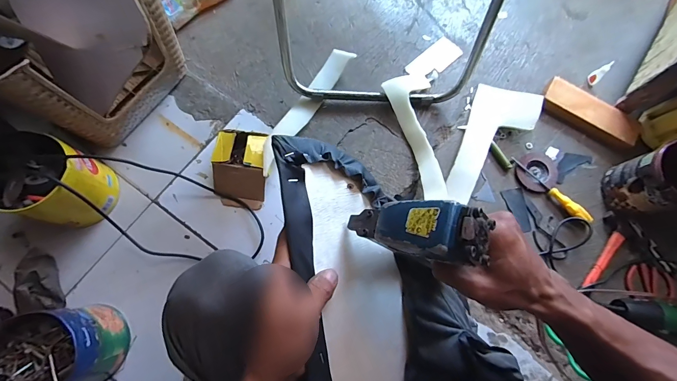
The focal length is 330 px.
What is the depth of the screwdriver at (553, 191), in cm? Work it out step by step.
Edges: (511, 161), (593, 221)
Physical size parallel to the image plane ≈ 24.1 cm
Size in pixels = √((593 - 511)² + (221 - 161)²) = 102 px
Distance = focal length · physical size / size in pixels = 330 · 24.1 / 102 = 78.0 cm
